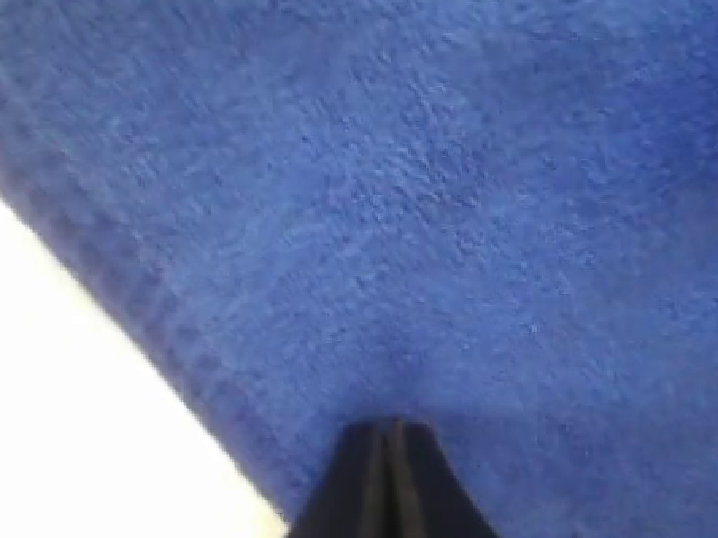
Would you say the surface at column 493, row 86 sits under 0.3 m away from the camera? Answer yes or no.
yes
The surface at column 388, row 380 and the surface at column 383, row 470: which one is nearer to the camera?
The closer one is the surface at column 383, row 470.
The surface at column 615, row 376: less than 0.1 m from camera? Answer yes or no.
no
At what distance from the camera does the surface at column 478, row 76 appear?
Around 0.112 m.
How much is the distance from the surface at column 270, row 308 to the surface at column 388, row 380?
Roughly 0.022 m in a straight line.
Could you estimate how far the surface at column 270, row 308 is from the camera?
About 0.118 m.
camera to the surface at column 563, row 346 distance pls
Roughly 0.127 m.
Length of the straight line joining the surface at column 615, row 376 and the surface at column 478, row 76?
It's about 0.056 m.
